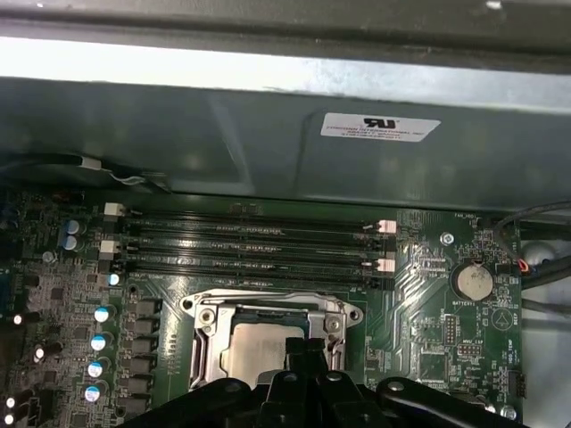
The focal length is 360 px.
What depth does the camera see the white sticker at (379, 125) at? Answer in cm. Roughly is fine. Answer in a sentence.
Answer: The white sticker at (379, 125) has a depth from the camera of 10 centimeters.
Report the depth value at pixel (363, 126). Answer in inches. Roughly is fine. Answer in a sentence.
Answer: The distance between the lens and pixel (363, 126) is 4 inches.
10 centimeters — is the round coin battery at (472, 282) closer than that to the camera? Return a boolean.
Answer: false
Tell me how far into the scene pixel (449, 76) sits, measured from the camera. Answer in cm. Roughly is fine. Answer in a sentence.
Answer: The z-distance from the camera to pixel (449, 76) is 6 centimeters.
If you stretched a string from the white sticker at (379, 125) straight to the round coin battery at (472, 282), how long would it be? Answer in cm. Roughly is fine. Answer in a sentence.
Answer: A straight line from the white sticker at (379, 125) to the round coin battery at (472, 282) would be 14 centimeters long.
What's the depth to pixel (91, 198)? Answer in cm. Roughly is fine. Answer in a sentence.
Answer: Pixel (91, 198) sits 21 centimeters from the camera.
